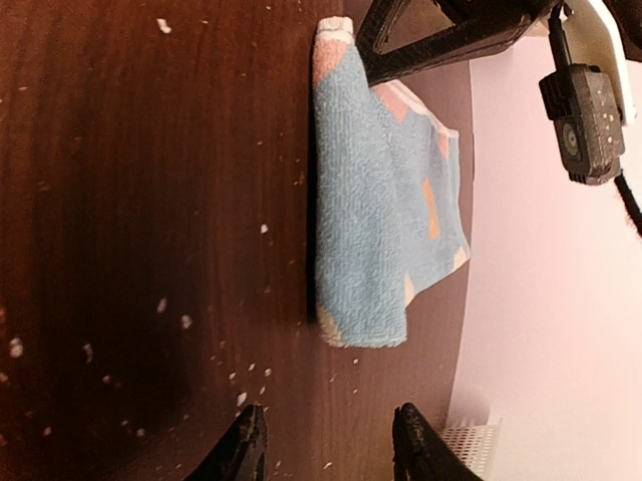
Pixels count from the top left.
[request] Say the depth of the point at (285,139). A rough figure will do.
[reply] The depth is 5 inches.
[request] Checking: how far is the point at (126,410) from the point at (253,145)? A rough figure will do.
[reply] Approximately 3 inches.
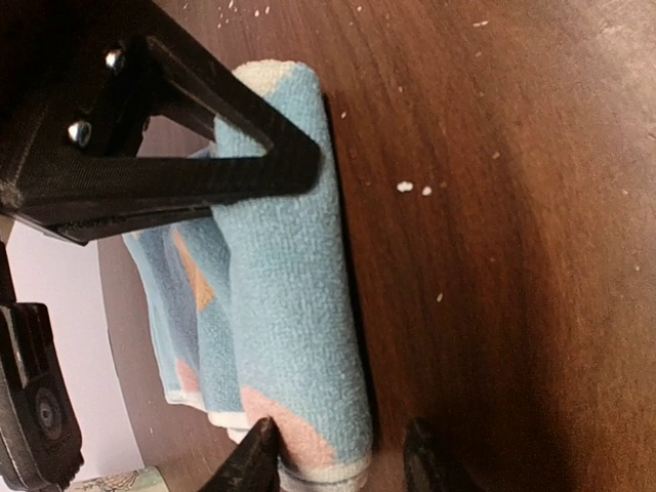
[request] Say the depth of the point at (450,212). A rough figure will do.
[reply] The depth is 3 inches.
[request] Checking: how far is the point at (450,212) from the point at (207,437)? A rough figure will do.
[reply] Approximately 9 inches.
